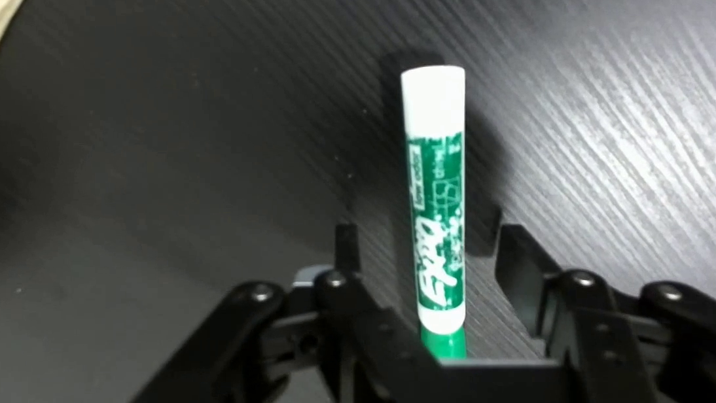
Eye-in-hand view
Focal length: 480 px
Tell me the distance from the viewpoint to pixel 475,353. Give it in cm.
Approx. 20 centimetres.
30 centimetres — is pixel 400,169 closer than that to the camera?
Yes.
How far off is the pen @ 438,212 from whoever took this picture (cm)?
Approx. 15 centimetres.
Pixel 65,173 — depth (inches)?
Approx. 6 inches.
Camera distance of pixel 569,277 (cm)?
Approx. 13 centimetres.
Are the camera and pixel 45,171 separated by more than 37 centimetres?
No.
